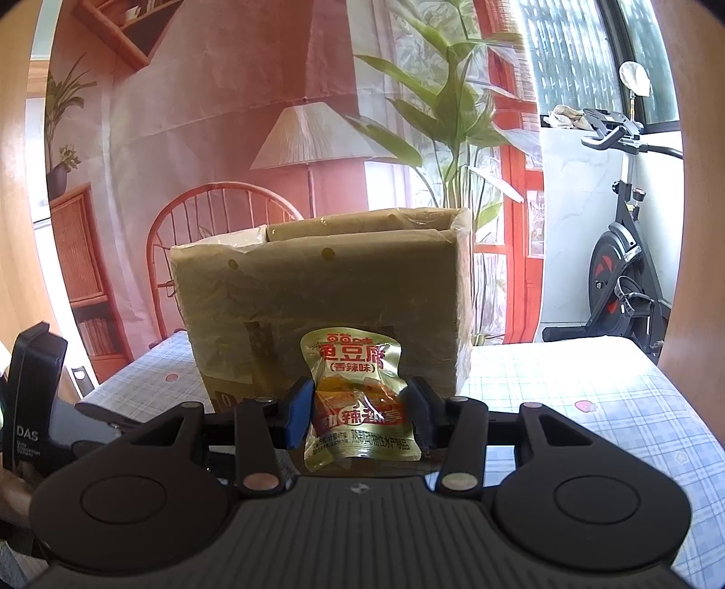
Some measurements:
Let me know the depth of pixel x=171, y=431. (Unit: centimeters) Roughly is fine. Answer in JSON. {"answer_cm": 8}
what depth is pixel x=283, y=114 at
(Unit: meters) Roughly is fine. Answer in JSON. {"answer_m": 0.57}
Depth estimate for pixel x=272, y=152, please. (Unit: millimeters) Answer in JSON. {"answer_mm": 600}
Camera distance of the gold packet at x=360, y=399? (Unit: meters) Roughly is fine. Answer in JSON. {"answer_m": 0.13}
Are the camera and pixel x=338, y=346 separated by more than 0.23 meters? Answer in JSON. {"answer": false}
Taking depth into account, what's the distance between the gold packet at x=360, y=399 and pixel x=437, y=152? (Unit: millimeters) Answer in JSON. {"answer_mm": 599}
